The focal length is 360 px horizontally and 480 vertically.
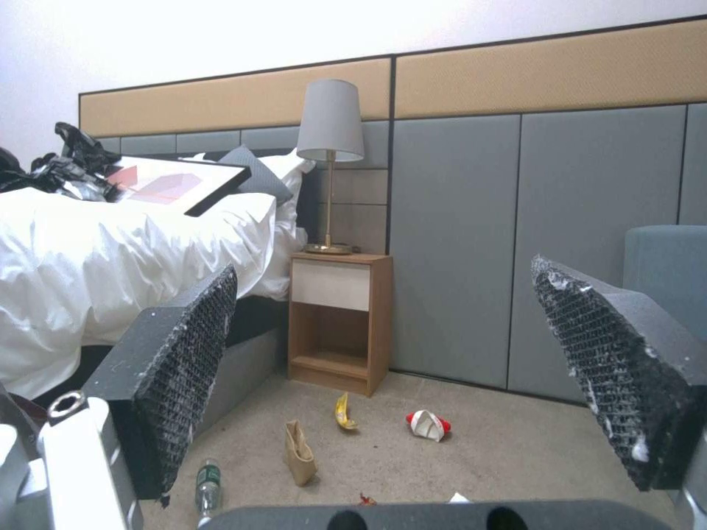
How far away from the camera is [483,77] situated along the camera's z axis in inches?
63.03

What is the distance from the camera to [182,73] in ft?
7.556

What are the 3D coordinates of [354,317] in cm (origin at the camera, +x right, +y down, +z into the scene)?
(-0.1, 19.5, 181.3)

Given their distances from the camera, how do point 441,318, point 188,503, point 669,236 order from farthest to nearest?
point 441,318 → point 669,236 → point 188,503

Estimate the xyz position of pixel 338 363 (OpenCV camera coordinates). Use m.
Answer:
(-0.075, 0.334, 1.645)

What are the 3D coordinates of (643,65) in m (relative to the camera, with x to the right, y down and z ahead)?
(1.146, -0.600, 1.415)

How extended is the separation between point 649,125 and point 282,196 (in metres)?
1.508

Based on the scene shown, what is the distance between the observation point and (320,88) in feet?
5.283

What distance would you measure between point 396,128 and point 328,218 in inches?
18.27

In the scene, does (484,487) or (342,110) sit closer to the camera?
(484,487)

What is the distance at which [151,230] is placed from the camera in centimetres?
91.2

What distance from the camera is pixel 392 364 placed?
180.6 centimetres

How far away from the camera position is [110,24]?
250.2 centimetres

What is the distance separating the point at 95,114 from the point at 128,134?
0.327m

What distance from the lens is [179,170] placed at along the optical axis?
5.060ft

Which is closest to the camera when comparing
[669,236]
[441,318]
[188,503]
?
[188,503]

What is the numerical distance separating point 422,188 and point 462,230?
23.7 cm

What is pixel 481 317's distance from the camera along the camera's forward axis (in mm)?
1638

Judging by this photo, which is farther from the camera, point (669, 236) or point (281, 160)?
point (281, 160)

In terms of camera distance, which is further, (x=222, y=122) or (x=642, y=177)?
(x=222, y=122)

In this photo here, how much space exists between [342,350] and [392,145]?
2.606 feet

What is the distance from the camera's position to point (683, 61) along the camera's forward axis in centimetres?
137.5

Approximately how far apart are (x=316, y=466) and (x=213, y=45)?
202.9cm
